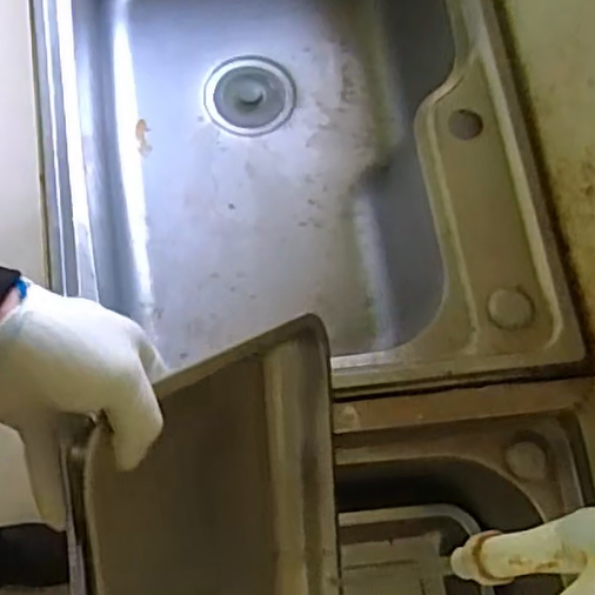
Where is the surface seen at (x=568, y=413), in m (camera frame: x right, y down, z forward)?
(0.221, 0.098, 0.658)

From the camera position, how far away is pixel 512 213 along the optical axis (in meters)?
0.705

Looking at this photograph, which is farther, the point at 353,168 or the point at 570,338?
the point at 353,168

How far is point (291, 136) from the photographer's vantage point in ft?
3.126

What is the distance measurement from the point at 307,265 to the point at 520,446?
308 millimetres

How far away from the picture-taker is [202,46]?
0.972m

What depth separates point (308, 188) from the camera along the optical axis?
3.003 ft

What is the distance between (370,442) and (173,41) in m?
0.569

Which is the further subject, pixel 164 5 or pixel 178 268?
pixel 164 5

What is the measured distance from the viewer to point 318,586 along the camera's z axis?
64.2cm

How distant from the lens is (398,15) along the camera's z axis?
101.8 centimetres

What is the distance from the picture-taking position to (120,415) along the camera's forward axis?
360 mm

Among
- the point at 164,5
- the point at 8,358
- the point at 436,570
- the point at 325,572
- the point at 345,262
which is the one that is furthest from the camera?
the point at 164,5

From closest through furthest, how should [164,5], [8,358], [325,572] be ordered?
[8,358] < [325,572] < [164,5]

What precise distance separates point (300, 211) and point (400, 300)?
0.532ft

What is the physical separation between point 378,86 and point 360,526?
0.522 metres

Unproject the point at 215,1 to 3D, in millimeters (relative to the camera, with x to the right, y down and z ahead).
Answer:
(-108, -368, 993)

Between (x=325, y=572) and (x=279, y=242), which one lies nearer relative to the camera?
(x=325, y=572)

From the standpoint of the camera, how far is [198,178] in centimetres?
91.8

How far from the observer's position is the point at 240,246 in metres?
0.884

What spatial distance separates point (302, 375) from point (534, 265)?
230 millimetres

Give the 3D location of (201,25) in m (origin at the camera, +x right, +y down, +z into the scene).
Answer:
(-0.124, -0.336, 0.980)

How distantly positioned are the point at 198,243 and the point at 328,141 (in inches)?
8.12
